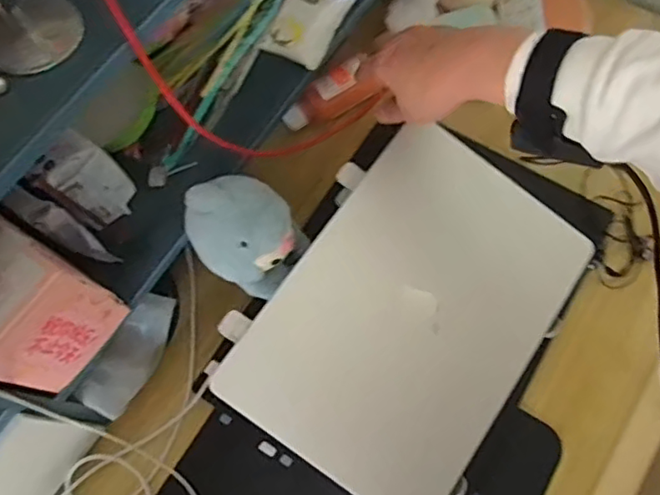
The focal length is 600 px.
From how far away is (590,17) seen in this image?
65.9 centimetres

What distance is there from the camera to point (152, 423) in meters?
0.59

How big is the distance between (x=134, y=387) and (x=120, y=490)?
10.6 centimetres

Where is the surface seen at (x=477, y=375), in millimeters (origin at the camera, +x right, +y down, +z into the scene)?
(142, 121, 563)

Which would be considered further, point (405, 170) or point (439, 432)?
point (405, 170)

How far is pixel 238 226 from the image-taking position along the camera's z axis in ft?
1.58

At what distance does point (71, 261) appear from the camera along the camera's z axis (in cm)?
50.1

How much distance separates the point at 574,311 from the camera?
56.2 cm

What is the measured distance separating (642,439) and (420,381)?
0.684ft

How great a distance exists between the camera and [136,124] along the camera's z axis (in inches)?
22.20

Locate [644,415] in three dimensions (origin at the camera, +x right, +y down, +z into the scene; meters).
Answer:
(0.291, 0.155, 0.532)

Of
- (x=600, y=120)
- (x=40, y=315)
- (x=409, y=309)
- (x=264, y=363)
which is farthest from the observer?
(x=409, y=309)

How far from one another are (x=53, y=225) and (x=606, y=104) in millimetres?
387

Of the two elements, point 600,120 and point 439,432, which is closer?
point 600,120

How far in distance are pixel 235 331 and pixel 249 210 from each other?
0.11m

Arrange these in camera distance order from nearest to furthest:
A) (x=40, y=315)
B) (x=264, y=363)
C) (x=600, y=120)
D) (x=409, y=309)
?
1. (x=600, y=120)
2. (x=40, y=315)
3. (x=264, y=363)
4. (x=409, y=309)

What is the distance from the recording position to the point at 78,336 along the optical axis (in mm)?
468

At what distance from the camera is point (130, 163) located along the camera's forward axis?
1.805 ft

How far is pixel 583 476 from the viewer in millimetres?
528

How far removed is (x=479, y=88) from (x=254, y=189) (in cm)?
20.2

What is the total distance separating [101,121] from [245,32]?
150 millimetres

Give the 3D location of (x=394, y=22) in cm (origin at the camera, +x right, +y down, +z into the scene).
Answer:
(7.2, -24.8, 64.9)
